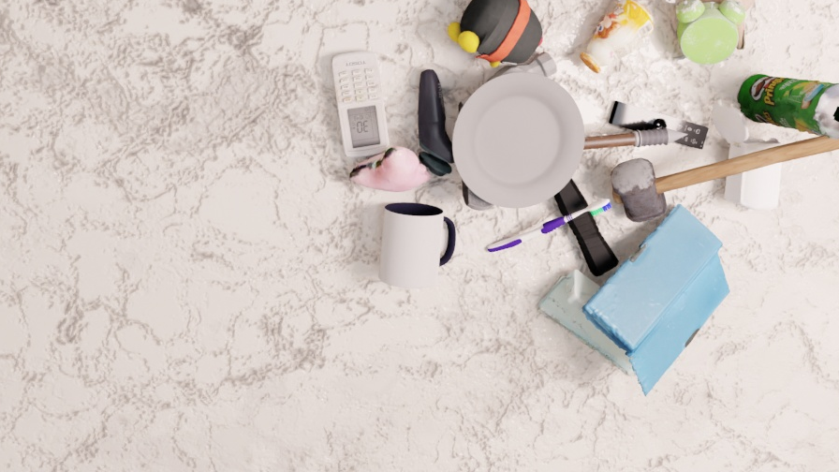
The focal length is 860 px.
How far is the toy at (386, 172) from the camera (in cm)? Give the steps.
Edges: (355, 184), (416, 153)
Real size ≈ 9.0 cm
Size in pixels = √((416 − 355)² + (184 − 153)²) = 68 px
Distance = focal length × real size ÷ size in pixels = 860 × 9.0 ÷ 68 = 113.8 cm
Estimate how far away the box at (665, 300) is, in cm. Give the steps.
Edges: (717, 238), (618, 346)
Real size ≈ 20.5 cm
Size in pixels = √((717 − 618)² + (346 − 238)²) = 147 px
Distance = focal length × real size ÷ size in pixels = 860 × 20.5 ÷ 147 = 119.9 cm
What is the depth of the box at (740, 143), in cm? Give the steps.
Edges: (737, 108), (753, 209)
Real size ≈ 14.7 cm
Size in pixels = √((753 − 737)² + (209 − 108)²) = 102 px
Distance = focal length × real size ÷ size in pixels = 860 × 14.7 ÷ 102 = 123.9 cm
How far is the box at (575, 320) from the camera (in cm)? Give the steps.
Edges: (539, 302), (634, 371)
Real size ≈ 17.1 cm
Size in pixels = √((634 − 539)² + (371 − 302)²) = 117 px
Distance = focal length × real size ÷ size in pixels = 860 × 17.1 ÷ 117 = 125.7 cm
